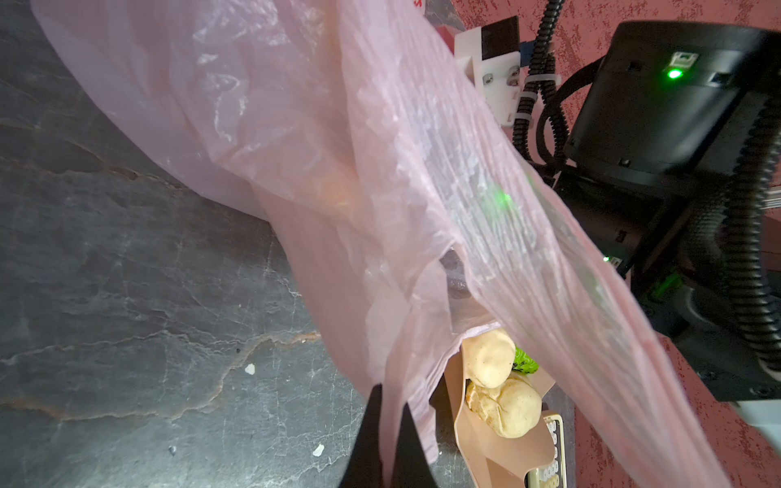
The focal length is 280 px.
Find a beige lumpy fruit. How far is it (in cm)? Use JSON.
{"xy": [508, 407], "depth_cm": 29.8}
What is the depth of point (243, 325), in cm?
17.6
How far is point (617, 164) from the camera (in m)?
0.129
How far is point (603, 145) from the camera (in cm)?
13.0
